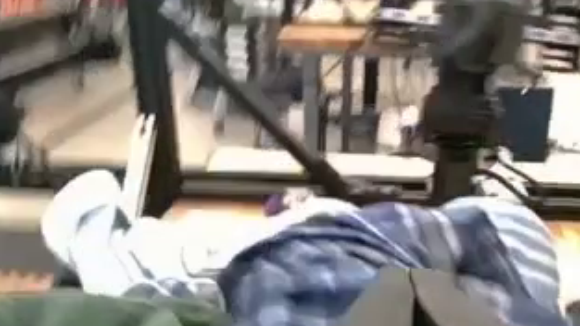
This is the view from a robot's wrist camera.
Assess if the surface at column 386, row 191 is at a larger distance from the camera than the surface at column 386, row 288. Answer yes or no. yes
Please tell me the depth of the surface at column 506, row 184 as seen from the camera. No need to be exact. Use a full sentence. The surface at column 506, row 184 has a depth from the camera of 71 cm.
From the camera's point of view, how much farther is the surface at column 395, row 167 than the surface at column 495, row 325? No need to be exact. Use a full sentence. The depth of the surface at column 395, row 167 exceeds that of the surface at column 495, row 325 by 74 cm.
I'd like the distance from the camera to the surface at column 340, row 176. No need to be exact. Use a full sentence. From where the picture was taken, the surface at column 340, row 176 is about 75 cm away.
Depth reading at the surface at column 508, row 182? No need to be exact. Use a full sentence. Measured from the camera, the surface at column 508, row 182 is 72 cm away.
